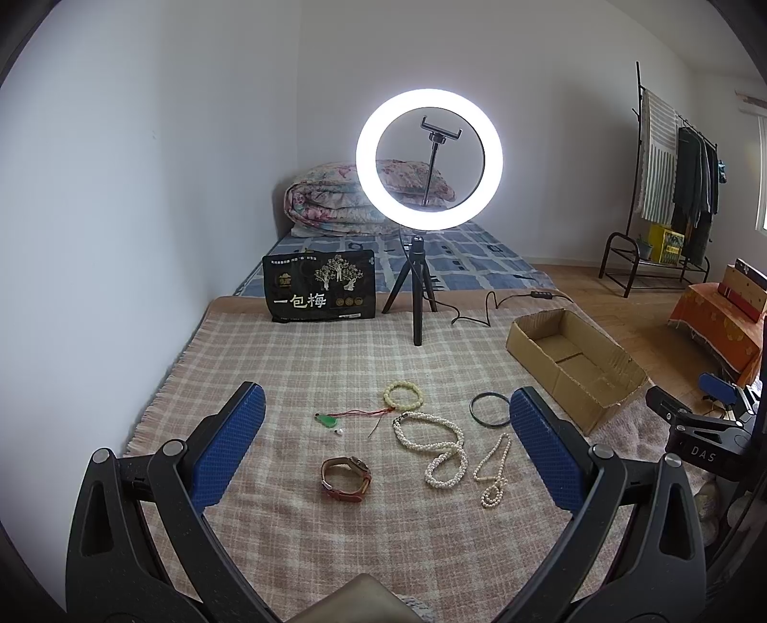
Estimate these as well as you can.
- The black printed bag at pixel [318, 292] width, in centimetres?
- About 14.7 centimetres, judging by the image.
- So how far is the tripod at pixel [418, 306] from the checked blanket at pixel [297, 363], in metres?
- About 0.252 metres, straight-line.
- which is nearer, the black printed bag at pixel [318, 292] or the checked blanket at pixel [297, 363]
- The checked blanket is closer.
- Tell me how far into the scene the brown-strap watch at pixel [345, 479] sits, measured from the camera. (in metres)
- Around 0.311 metres.
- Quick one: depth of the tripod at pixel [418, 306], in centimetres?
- Around 57.3 centimetres.
